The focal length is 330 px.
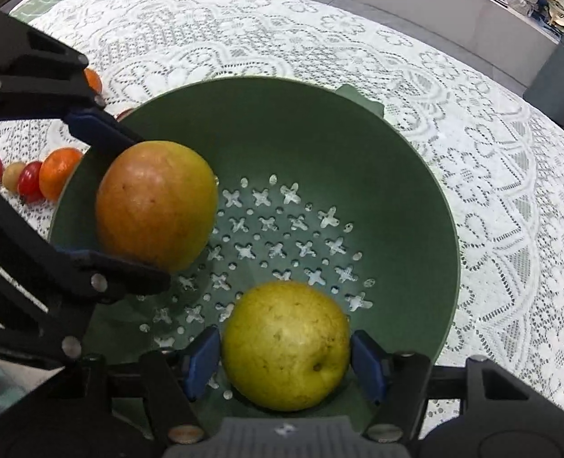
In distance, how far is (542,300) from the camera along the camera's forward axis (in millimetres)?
229

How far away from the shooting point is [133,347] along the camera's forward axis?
0.163m

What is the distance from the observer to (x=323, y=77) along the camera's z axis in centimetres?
32.9

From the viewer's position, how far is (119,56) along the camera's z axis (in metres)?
0.330

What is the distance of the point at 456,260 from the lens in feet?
0.465

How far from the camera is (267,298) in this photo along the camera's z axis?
0.133 m

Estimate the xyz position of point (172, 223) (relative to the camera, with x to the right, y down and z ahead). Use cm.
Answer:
(-4.6, -0.3, 14.0)

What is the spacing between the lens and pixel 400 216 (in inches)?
7.30

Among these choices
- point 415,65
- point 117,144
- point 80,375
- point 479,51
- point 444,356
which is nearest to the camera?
point 80,375

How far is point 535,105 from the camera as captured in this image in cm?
110.4

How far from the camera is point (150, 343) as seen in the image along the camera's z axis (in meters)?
0.178

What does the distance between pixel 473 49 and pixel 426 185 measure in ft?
5.196

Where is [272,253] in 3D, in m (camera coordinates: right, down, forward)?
(-0.007, 0.017, 0.229)

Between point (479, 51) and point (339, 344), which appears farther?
point (479, 51)

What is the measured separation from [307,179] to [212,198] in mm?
93

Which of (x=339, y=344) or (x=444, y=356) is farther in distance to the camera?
(x=444, y=356)

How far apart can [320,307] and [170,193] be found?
78mm

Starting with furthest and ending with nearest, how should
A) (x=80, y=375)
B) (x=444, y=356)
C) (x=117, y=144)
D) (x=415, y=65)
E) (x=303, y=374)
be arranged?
(x=415, y=65) → (x=444, y=356) → (x=117, y=144) → (x=303, y=374) → (x=80, y=375)

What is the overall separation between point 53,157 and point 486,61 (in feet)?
5.617

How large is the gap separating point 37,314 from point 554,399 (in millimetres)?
341

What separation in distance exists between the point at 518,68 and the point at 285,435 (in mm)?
1760

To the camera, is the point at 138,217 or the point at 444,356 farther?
the point at 444,356

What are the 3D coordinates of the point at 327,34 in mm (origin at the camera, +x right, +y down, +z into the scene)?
(57, -249, 379)
